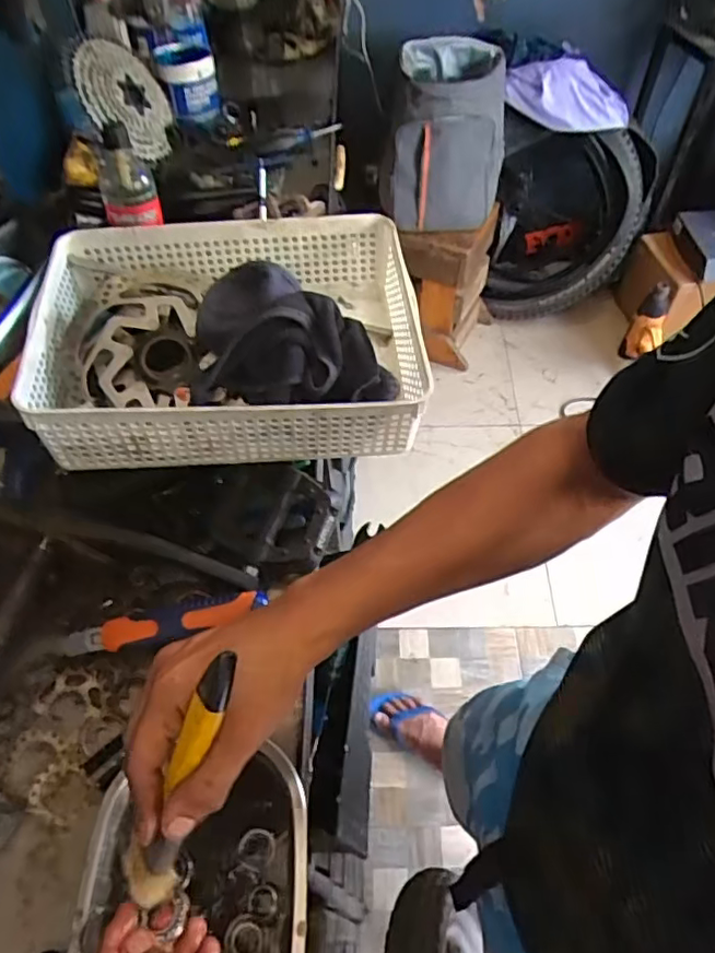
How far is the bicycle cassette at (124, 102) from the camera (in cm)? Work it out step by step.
Edges: (80, 42), (165, 158)
True span across the view ≈ 22.4 cm
Span in pixels = √((165 − 80)² + (158 − 42)²) = 144 px
Focal length ≈ 630 px
Depth = focal length × true span / span in pixels = 630 × 22.4 / 144 = 98.0 cm
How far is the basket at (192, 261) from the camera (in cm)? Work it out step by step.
Edges: (10, 396), (433, 377)
True span across the view ≈ 39.1 cm
Span in pixels = √((433 − 10)² + (396 − 377)²) = 423 px
Depth = focal length × true span / span in pixels = 630 × 39.1 / 423 = 58.2 cm
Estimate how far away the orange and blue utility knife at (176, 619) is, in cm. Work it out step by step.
Edges: (61, 651), (269, 598)
True span across the view ≈ 18.7 cm
Span in pixels = √((269 − 61)² + (651 − 598)²) = 215 px
Depth = focal length × true span / span in pixels = 630 × 18.7 / 215 = 54.8 cm
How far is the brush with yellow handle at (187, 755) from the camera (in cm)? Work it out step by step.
Edges: (219, 655), (147, 913)
True span across the view ≈ 15.2 cm
Span in pixels = √((219 − 147)² + (913 − 655)²) = 268 px
Depth = focal length × true span / span in pixels = 630 × 15.2 / 268 = 35.7 cm
